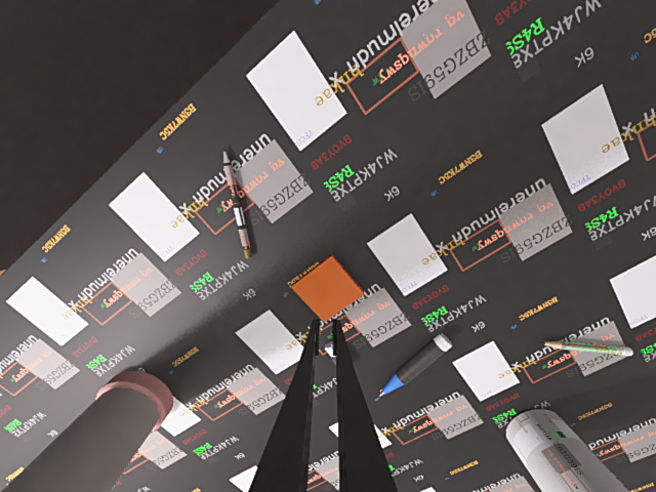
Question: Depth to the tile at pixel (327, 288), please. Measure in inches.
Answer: 10.5 in

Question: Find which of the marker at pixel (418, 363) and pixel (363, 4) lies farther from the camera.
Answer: The marker at pixel (418, 363)

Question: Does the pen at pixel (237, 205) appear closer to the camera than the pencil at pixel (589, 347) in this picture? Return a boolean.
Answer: True

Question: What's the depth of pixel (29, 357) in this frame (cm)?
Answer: 31.1 cm

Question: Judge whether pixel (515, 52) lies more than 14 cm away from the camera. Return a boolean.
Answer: True

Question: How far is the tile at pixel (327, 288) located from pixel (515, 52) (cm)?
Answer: 27.7 cm

